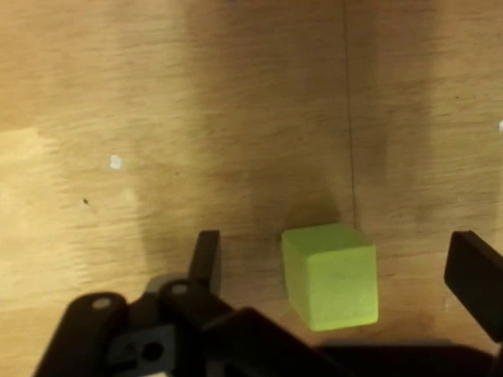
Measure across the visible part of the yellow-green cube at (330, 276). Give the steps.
Actual size ~ 4.3 cm
Opposite edges: (325, 224), (337, 329)
Size in pixels = sqrt((337 - 325)**2 + (329 - 224)**2) = 106 px
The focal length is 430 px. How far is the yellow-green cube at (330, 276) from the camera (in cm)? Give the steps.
Depth = focal length * actual size / size in pixels = 430 * 4.3 / 106 = 17.4 cm
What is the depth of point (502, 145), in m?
0.180
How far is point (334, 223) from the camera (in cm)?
18.5
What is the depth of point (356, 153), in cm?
17.7
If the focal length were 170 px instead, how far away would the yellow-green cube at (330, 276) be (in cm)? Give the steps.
Depth = focal length * actual size / size in pixels = 170 * 4.3 / 106 = 6.9 cm
